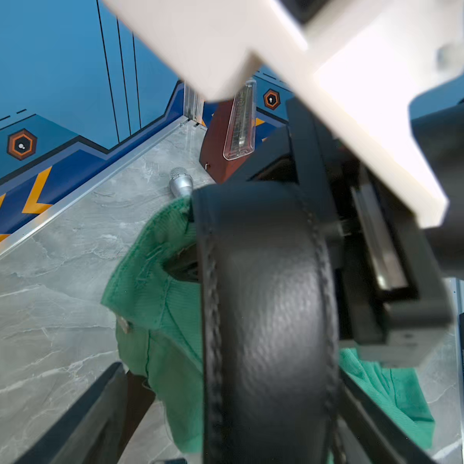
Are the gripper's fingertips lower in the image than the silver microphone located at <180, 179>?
yes
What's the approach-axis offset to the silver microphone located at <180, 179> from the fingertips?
43.4 cm
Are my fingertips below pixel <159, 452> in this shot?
no
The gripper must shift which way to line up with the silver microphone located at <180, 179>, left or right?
left
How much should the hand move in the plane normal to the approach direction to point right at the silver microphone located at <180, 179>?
8.8 cm left, then 6.4 cm down
